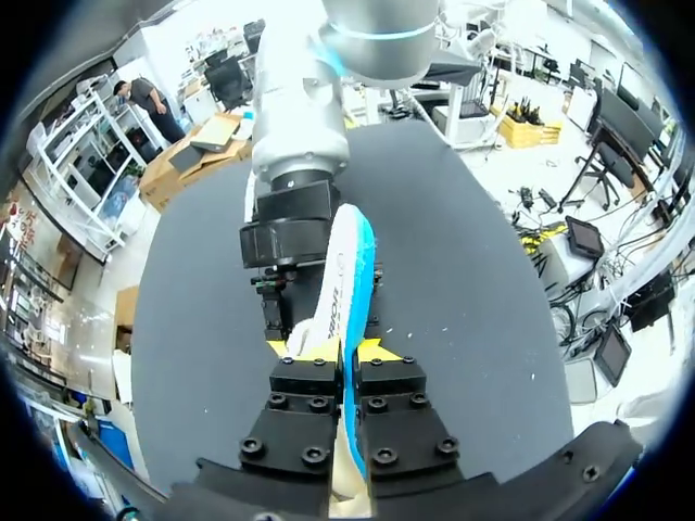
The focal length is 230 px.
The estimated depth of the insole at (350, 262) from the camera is 99 millimetres.
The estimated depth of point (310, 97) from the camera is 171 millimetres.
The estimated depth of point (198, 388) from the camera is 222 millimetres.
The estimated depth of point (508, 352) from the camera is 197 millimetres.
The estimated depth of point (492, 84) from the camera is 1333 millimetres.
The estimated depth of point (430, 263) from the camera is 268 millimetres.
